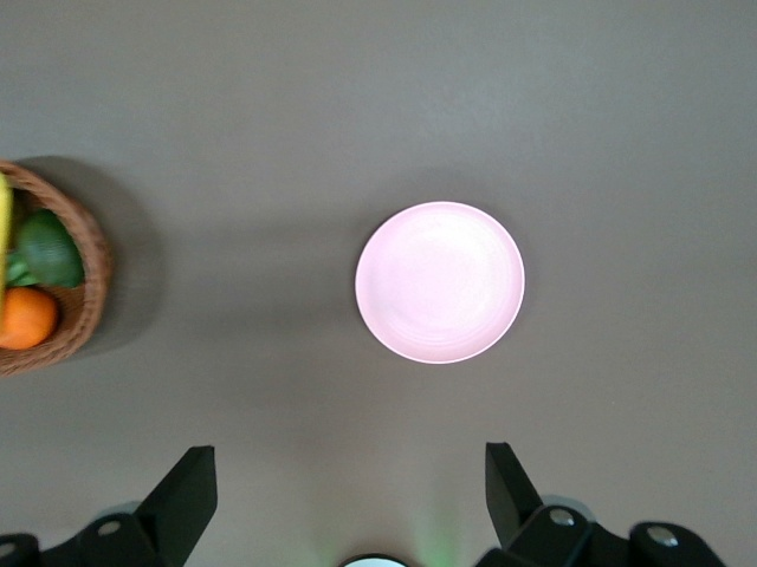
| breadth of the pink plate | 19.8cm |
| true width of the green fruit at (49,251) | 5.4cm |
| longest side of the green fruit at (49,251) | 8.4cm |
